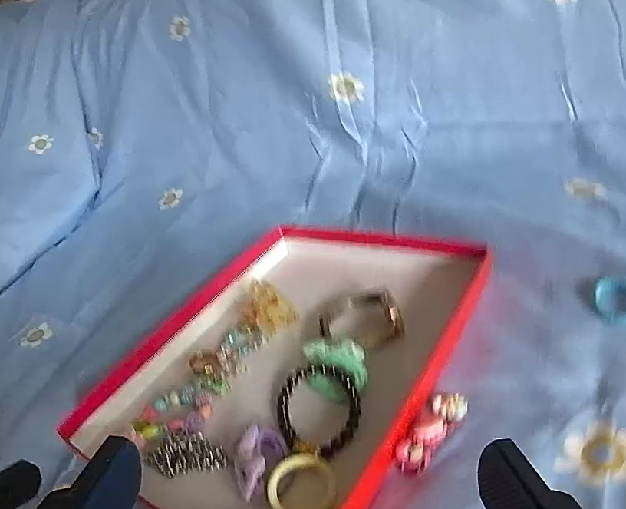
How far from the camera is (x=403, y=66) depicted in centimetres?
58.2

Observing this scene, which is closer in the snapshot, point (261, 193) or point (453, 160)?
point (453, 160)

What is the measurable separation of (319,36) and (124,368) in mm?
501

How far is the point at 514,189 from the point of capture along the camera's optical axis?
0.458 metres

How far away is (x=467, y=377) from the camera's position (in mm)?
276

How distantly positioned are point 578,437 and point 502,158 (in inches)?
14.60

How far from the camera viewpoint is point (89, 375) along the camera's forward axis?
364 millimetres

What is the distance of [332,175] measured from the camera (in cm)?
60.7

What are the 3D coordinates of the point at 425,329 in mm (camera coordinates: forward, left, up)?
(323, -79, -52)

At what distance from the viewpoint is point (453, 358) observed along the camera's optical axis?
0.295m

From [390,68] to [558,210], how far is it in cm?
30.4

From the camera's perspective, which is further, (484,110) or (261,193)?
(261,193)

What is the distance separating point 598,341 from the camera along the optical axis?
0.264m

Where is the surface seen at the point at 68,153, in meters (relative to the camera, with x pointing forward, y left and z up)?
(0.833, 0.479, 0.211)

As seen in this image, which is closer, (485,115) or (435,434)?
(435,434)

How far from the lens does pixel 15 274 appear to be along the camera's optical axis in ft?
2.275

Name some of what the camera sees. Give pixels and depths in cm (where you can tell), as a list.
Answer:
- white floor (428, 291): 36.2 cm
- small light-blue plastic ring (617, 303)

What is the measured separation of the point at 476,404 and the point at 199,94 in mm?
645
